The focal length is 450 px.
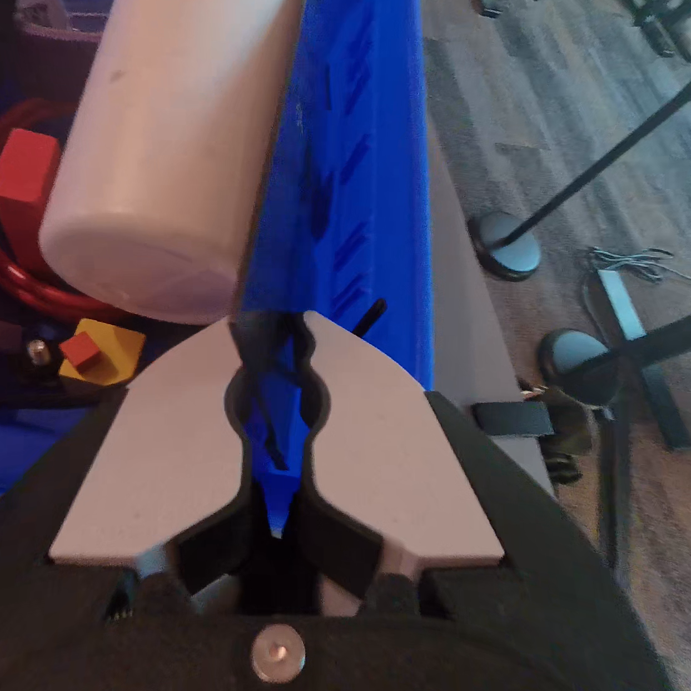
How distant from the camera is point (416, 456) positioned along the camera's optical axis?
83mm

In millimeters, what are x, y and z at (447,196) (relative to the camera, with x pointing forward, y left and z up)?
(318, -64, 101)

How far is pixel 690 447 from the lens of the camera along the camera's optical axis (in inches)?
54.24

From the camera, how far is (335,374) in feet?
0.33

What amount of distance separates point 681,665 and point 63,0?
5.075ft

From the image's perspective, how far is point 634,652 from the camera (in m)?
0.06

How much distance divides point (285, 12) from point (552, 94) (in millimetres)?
2175

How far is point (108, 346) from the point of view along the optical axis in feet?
0.52

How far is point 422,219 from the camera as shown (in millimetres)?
141

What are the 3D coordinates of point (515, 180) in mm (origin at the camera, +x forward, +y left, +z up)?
(1643, -551, 563)

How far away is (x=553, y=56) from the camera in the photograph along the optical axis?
2.08 metres

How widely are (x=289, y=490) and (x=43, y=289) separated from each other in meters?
0.13

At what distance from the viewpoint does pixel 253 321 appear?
0.11 m

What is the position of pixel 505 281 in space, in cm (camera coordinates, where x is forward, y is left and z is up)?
(145.2, -45.9, 19.6)

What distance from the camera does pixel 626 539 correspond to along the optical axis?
119.3 centimetres

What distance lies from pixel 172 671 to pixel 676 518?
1.57 meters
